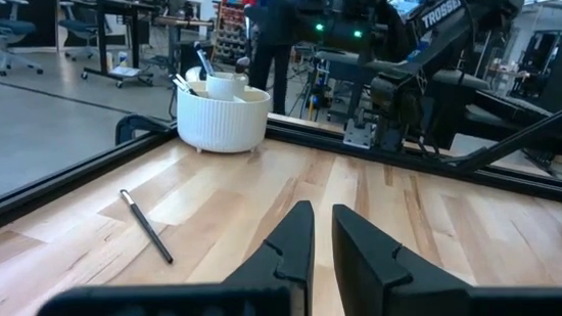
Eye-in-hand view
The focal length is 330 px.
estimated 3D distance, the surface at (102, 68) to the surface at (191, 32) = 54 in.
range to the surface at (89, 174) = 16 in.
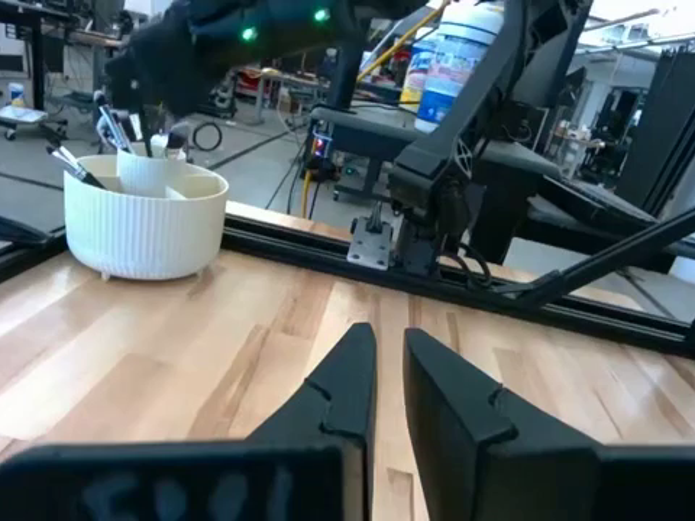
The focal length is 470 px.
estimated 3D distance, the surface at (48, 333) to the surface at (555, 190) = 34 in.
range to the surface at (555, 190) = 36 in.
